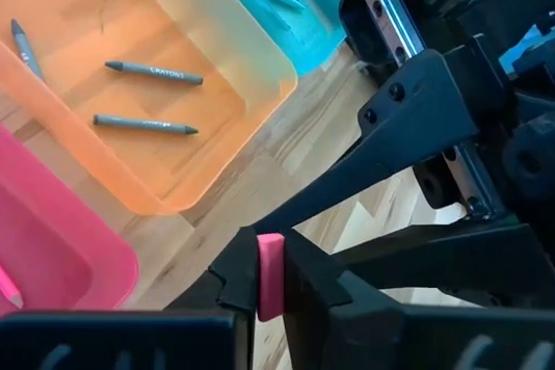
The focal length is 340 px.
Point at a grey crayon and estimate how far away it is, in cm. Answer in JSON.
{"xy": [123, 67], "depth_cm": 28.0}
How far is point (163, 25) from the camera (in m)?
0.317
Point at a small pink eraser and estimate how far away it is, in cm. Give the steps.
Pixel: (270, 241)
Edge pixels: (271, 234), (271, 319)
Size in pixels = 319 - 234 = 85 px
Actual size ≈ 2.2 cm
Depth = focal length * actual size / size in pixels = 340 * 2.2 / 85 = 8.8 cm
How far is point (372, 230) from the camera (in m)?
0.400
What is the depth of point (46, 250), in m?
0.220
